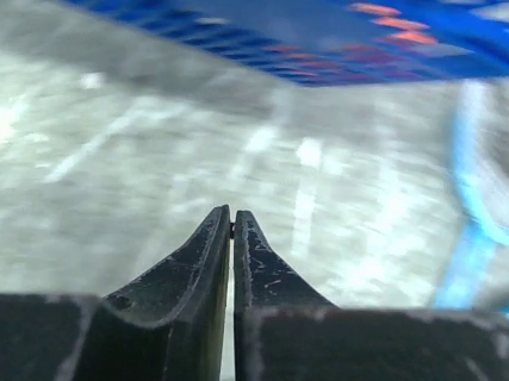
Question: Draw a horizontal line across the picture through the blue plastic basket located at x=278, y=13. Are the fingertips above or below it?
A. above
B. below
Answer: B

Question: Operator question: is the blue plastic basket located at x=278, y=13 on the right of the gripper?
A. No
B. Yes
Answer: B

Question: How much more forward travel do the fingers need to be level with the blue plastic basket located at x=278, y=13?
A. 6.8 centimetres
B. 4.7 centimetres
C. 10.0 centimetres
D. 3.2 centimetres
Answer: C

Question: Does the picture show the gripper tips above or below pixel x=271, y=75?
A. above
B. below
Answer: B

